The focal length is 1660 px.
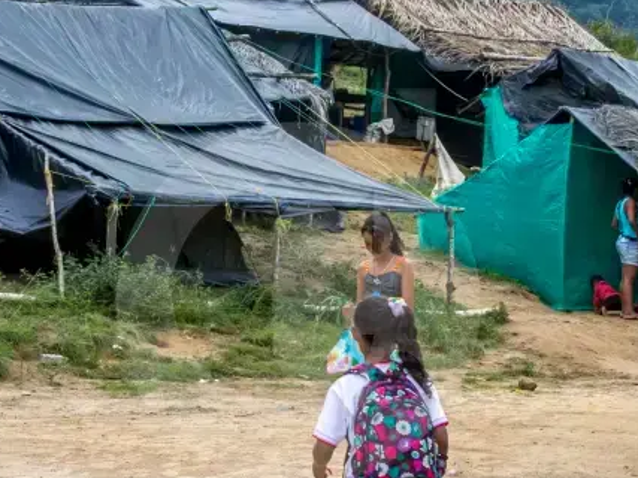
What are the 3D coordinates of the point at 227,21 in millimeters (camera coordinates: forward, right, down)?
(25768, -1408, -3352)

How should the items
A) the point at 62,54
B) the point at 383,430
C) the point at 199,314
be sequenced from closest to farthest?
the point at 383,430, the point at 199,314, the point at 62,54

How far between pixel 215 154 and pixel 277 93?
15.1 ft

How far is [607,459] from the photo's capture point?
33.5ft

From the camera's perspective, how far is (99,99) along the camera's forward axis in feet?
57.8

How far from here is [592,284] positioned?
18912 mm

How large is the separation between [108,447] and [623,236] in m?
9.57

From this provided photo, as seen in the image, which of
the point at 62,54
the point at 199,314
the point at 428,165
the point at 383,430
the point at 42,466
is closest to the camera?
the point at 383,430

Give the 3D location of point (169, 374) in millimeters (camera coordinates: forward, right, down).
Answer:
(13132, -1186, 1072)

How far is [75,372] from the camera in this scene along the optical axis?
12.8 meters

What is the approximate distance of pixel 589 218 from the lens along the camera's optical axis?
62.6ft

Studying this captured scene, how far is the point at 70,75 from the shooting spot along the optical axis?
18.0m

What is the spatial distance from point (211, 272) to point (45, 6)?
3.81m

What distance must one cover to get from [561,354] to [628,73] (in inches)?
398

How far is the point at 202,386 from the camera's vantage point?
12.9 meters

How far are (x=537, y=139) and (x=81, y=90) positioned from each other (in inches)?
208

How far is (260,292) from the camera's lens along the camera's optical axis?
630 inches

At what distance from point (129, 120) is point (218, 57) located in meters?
2.70

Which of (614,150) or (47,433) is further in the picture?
(614,150)

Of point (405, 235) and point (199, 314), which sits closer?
point (199, 314)

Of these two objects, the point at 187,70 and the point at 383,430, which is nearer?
the point at 383,430

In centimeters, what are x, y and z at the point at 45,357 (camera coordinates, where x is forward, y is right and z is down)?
(1288, -213, 92)

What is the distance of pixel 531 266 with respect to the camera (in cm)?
1918
